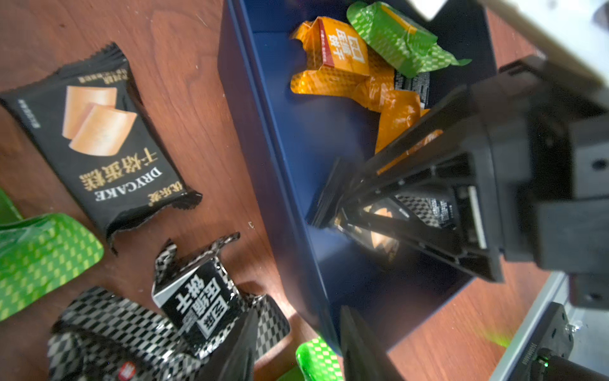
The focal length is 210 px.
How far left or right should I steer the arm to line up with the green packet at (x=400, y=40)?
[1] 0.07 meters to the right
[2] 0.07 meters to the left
1
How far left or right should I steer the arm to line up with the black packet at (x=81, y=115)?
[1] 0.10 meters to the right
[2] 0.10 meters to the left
2
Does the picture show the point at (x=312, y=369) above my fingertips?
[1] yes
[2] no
2
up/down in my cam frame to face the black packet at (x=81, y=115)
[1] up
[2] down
1
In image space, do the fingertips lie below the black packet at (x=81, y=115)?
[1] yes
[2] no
1
